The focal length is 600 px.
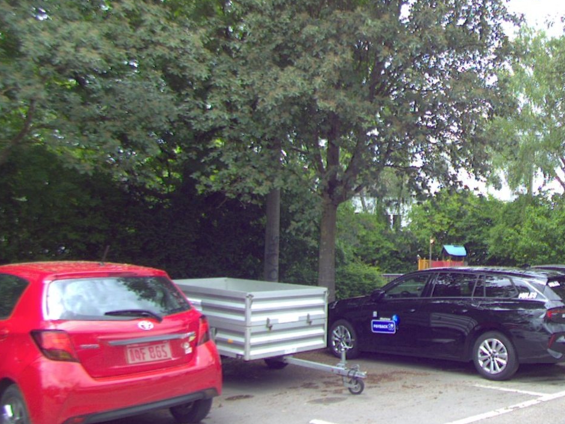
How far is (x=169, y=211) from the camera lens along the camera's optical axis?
590 inches

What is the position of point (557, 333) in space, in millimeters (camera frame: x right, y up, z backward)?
(3340, -1413, -6768)

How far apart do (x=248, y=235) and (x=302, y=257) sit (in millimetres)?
1636

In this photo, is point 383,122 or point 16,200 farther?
point 16,200

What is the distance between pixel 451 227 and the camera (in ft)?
109

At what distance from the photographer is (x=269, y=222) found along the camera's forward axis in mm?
15460

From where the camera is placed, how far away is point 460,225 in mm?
32271

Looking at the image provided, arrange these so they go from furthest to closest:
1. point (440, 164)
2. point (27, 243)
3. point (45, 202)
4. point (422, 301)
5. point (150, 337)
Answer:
point (45, 202), point (27, 243), point (440, 164), point (422, 301), point (150, 337)

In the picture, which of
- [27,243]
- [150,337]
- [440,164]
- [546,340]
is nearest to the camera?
[150,337]

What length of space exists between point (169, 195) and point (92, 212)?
5.73 ft

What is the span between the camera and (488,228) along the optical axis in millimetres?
32637

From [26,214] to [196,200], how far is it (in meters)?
3.65

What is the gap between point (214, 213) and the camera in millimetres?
16391

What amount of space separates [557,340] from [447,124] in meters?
4.51

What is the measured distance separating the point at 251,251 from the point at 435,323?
887cm

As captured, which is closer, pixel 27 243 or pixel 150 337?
pixel 150 337

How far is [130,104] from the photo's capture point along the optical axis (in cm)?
916

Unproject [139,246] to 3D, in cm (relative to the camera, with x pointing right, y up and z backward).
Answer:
(-332, -82, -1503)

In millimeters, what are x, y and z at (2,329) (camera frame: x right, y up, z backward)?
(-2174, -909, -5153)

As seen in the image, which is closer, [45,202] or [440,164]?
[440,164]

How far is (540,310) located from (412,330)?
1919 mm

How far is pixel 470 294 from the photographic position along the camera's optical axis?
770 cm

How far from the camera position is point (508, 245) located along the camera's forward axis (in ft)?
93.3
